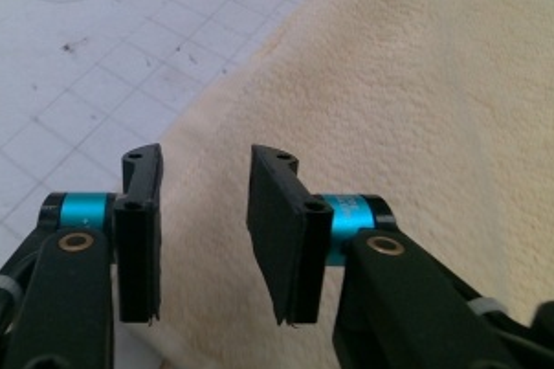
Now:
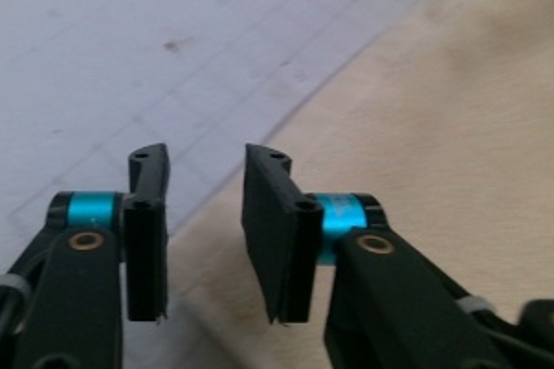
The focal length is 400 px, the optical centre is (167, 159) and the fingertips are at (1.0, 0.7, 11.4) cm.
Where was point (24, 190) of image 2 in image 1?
out of view
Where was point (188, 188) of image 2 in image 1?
[84, 175]
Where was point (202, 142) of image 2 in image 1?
[97, 132]
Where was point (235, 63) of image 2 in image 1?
[129, 55]
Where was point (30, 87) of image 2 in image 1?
out of view
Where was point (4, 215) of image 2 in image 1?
out of view
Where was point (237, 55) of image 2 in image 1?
[131, 48]
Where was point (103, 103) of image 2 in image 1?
[2, 109]
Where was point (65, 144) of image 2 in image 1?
out of view
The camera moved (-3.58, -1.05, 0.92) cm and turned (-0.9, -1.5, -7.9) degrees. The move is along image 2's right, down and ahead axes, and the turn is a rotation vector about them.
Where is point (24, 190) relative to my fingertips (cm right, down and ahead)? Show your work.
Same point in image 1: out of view, so can't triangulate
Estimated depth ≈ 13.9 cm
Right of the camera = (x - centre x) × depth / focal length = (24 - 167) × 13.9 / 400 = -5.0 cm
Down from the camera = (y - centre y) × depth / focal length = (190 - 159) × 13.9 / 400 = 1.1 cm
Offset = (right, down, depth) - fingertips = (-5.0, 1.1, 13.9) - (1.0, 0.7, 11.4) = (-6.0, 0.4, 2.5) cm
Would closing now pinch that exact spot? no
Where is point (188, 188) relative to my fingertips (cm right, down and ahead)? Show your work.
Same point in image 1: (84, 175)
Lens distortion: small
Without the rotation = (84, 175) rotated by (0.9, 1.5, 7.9) degrees = (94, 158)
Parallax in x = 94 - 188 = -94 px
Pixels from centre = 94 - 167 = -73 px
Depth = (focal length × move right - pixels from centre × move ahead) / parallax = (400 × (-3.58) - (-73) × 0.92) / (-94) = (-1432 - (-67.16)) / (-94) = -1364.84 / (-94) = 14.5 cm
Right of the camera = (x - centre x) × depth / focal length = (188 - 167) × 14.5 / 400 = 0.8 cm
Down from the camera = (y - centre y) × depth / focal length = (188 - 159) × 14.5 / 400 = 1.1 cm
Offset = (right, down, depth) - fingertips = (0.8, 1.1, 14.5) - (1.0, 0.7, 11.4) = (-0.2, 0.4, 3.1) cm
Would closing now pinch that exact spot? no
